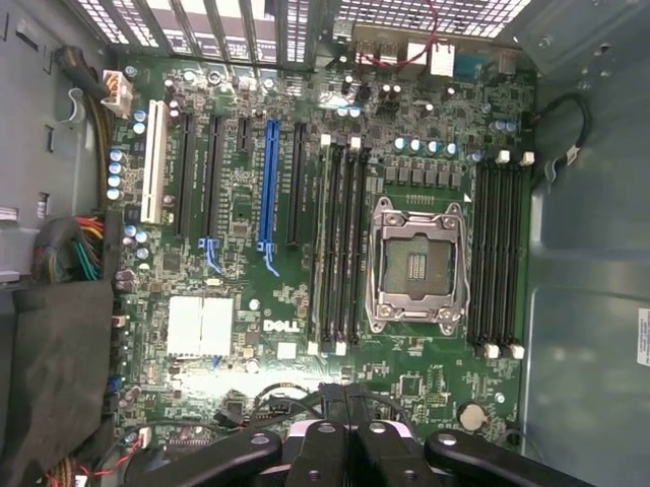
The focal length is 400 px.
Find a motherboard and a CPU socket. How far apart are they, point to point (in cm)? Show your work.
Motherboard: at (317, 230), depth ≈ 30.6 cm
CPU socket: at (418, 283), depth ≈ 31.1 cm
Difference across the image ≈ 8.9 cm
Depth difference = 31.1 − 30.6 = 0.5 cm
Distance = √(difference across the image² + depth difference²) = √(8.9² + 0.5²) = 8.9 cm
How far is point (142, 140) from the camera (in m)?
0.292
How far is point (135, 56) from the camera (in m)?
0.295
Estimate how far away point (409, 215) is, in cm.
31.0
